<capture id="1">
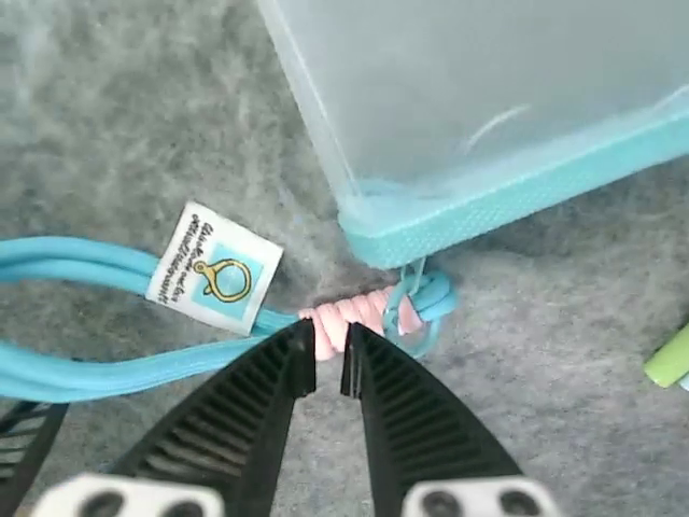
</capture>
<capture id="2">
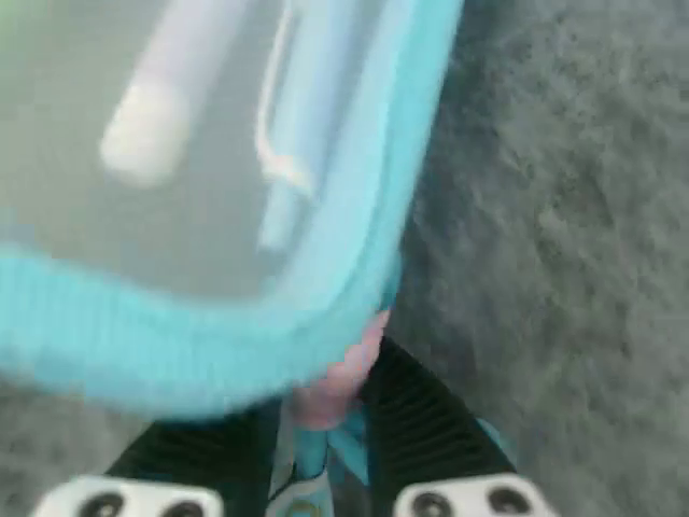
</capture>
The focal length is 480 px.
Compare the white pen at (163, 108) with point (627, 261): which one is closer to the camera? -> the white pen at (163, 108)
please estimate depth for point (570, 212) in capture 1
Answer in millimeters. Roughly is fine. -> 145 millimetres
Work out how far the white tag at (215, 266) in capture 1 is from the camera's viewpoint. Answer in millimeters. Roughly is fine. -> 147 millimetres
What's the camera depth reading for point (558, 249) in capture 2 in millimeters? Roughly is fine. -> 153 millimetres
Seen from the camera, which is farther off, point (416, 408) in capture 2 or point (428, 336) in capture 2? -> point (428, 336) in capture 2
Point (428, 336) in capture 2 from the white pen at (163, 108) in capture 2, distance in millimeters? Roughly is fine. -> 95 millimetres
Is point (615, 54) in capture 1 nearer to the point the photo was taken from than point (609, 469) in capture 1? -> yep
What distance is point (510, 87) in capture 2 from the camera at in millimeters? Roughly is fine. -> 151 millimetres
